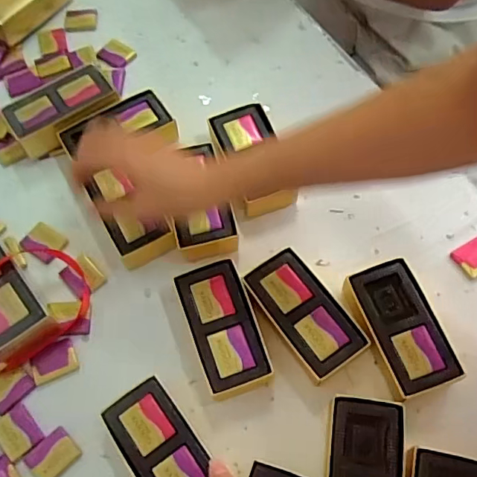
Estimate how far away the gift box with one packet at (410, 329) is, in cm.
42.0
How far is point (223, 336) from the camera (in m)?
0.413
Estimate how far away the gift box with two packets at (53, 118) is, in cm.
52.3
